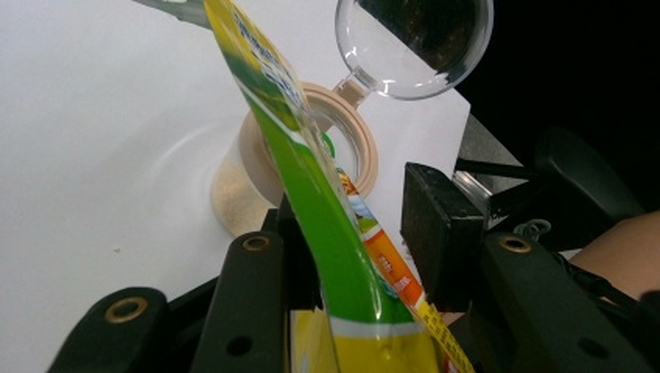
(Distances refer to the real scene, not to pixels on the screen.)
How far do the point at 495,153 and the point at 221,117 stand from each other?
61.70 inches

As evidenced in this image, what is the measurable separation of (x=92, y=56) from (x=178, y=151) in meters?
0.089

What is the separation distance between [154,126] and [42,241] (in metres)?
0.098

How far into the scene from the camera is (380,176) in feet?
1.079

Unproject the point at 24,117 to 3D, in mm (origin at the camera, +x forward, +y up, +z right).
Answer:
(204, 42, -186)

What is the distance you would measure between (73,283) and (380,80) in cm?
21.0

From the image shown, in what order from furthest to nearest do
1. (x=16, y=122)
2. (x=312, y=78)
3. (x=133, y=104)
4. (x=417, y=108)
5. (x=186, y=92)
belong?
(x=417, y=108) > (x=312, y=78) > (x=186, y=92) > (x=133, y=104) > (x=16, y=122)

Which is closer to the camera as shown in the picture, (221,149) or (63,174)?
(63,174)

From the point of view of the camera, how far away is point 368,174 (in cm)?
19.6

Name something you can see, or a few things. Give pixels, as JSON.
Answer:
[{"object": "clear round jar", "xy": [256, 179]}]

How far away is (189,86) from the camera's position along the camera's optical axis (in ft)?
0.869

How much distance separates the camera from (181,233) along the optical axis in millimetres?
224

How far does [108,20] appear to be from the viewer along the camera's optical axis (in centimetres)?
25.1

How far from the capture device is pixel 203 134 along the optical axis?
0.257 m

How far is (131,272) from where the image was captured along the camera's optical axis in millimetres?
203

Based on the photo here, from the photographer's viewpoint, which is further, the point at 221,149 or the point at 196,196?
the point at 221,149

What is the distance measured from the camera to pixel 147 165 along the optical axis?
22.9 cm

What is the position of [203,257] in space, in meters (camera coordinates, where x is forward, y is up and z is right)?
(0.226, -0.047, -0.085)
